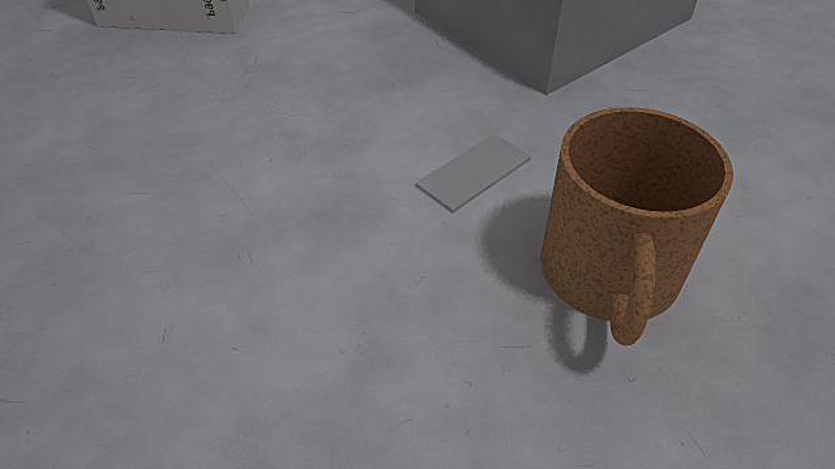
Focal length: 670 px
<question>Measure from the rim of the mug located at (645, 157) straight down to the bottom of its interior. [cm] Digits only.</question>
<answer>7.6</answer>
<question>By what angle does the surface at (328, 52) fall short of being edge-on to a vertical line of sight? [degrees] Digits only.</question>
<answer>90</answer>
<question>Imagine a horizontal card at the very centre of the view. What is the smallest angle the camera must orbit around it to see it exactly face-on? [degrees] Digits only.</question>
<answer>43</answer>
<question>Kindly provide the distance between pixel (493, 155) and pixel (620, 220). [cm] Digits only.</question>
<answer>15.0</answer>
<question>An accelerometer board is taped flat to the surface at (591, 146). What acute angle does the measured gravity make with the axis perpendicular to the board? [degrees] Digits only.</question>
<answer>89</answer>
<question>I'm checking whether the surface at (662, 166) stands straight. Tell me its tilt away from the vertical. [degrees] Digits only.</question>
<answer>1</answer>
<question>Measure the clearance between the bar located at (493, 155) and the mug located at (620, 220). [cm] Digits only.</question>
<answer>5.0</answer>
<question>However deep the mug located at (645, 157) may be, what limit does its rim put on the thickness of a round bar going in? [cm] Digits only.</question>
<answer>7.2</answer>
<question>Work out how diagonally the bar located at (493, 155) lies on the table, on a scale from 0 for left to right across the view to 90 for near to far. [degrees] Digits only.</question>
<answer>43</answer>
